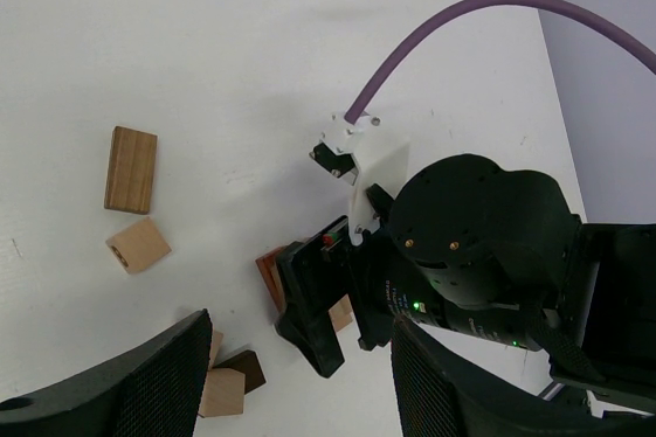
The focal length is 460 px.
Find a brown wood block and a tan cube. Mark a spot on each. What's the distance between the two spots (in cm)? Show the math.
Brown wood block: pixel (135, 147), depth: about 33.3 cm
Tan cube: pixel (139, 244), depth: about 31.9 cm
Difference across the image: about 7.2 cm
Depth difference = 33.3 - 31.9 = 1.4 cm
Straight-line distance = sqrt(difference across the image^2 + depth difference^2) = sqrt(7.2^2 + 1.4^2) = 7.3 cm
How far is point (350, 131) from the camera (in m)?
0.267
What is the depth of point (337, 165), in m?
0.279
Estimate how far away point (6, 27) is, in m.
0.303
